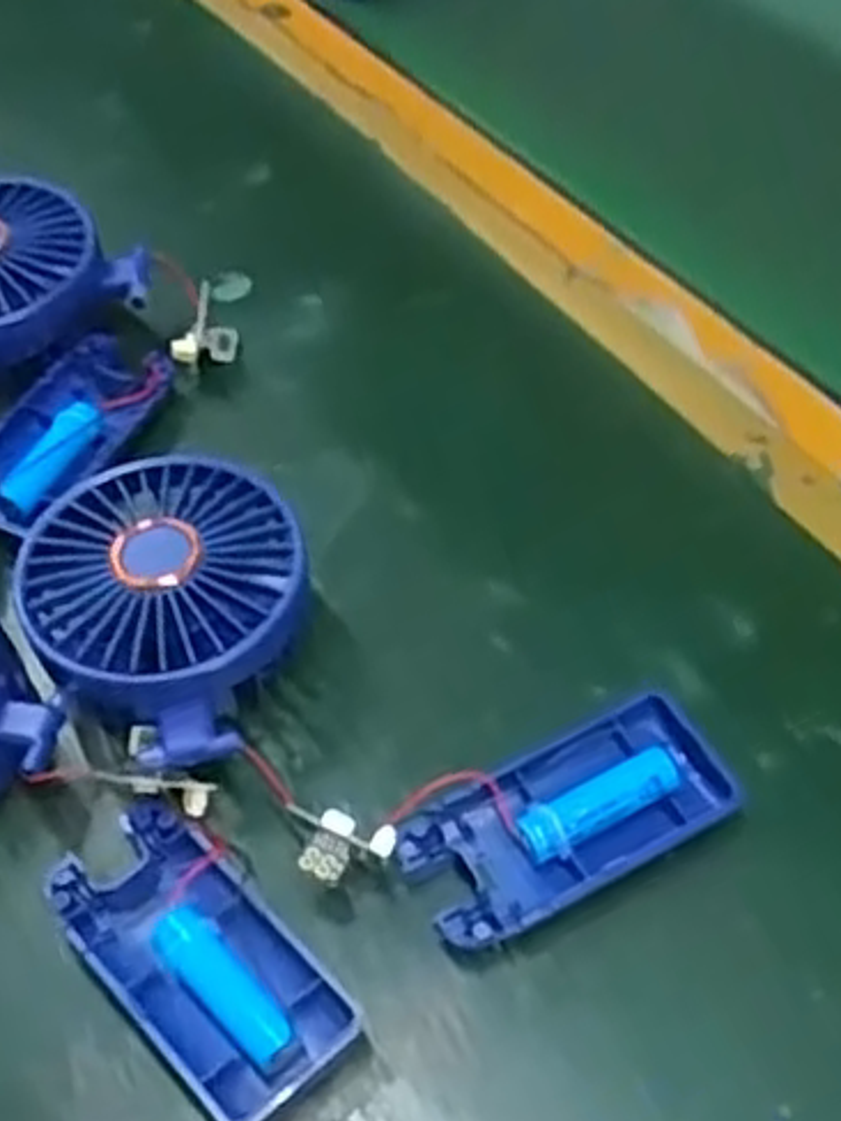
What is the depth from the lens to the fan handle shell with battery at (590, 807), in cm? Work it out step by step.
Opposite edges: (434, 925), (721, 761)
True size across the view ≈ 9.5 cm
Size in the image = √((721 - 434)² + (925 - 761)²) = 331 px
Focal length ≈ 1350 px
Depth = focal length × true size / size in the image = 1350 × 9.5 / 331 = 38.7 cm
